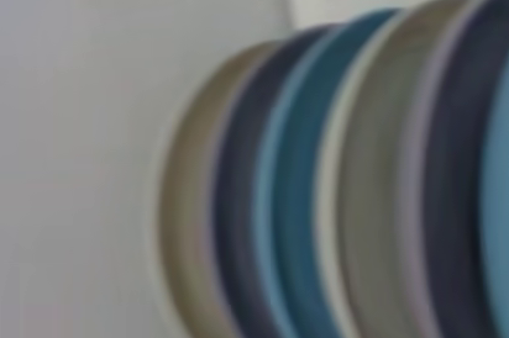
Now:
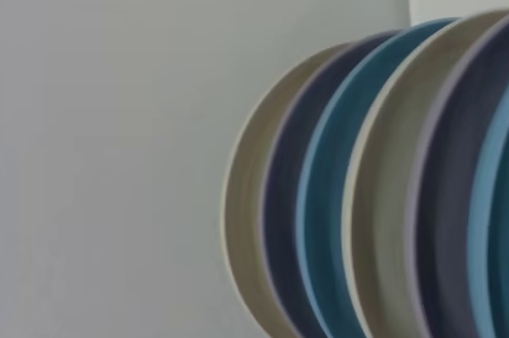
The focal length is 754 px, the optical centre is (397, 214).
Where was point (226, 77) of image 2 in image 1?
[110, 74]
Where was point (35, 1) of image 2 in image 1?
out of view
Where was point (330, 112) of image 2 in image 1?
[277, 110]
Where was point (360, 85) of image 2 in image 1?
[306, 80]
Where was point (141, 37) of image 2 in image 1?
[11, 30]
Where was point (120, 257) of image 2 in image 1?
[0, 283]
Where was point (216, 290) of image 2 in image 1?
[112, 312]
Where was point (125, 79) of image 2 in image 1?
out of view
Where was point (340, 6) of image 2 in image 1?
out of view
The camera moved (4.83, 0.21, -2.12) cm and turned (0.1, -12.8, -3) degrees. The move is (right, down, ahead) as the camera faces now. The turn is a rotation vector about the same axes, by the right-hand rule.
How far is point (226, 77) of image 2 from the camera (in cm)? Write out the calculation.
Match in image 1: (110, 74)
Lens distortion: small
Corrected for the turn = (110, 74) rotated by (-0.1, 12.8, 3) degrees = (298, 73)
Parallax in x = 298 - 226 = 72 px
Pixels from centre = 298 - 397 = -99 px
Depth = (focal length * move right - pixels from centre * move ahead) / parallax = (754 * 4.83 - (-99) * (-2.12)) / 72 = (3641.82 - 209.88) / 72 = 3431.94 / 72 = 47.7 cm
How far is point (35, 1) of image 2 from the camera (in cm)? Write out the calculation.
Match in image 1: out of view, so can't triangulate
Estimated depth: about 41.3 cm
